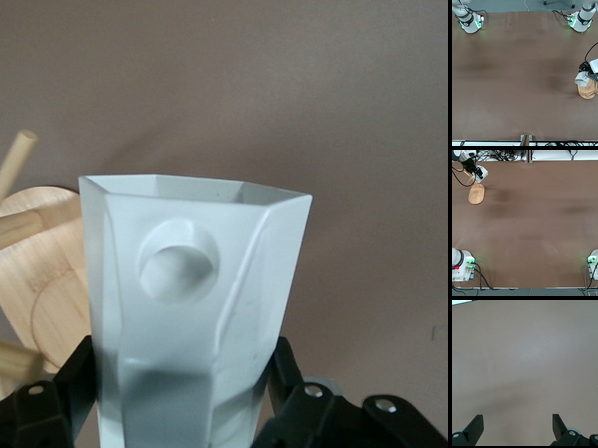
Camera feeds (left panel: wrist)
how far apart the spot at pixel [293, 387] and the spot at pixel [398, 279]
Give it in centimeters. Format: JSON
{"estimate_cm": 38.6}
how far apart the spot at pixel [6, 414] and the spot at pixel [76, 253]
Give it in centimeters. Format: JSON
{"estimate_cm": 27.3}
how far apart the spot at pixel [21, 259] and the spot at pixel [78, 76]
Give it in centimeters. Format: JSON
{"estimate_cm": 19.1}
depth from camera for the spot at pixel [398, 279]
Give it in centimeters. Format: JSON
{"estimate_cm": 45.3}
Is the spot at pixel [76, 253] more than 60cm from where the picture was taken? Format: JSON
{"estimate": false}
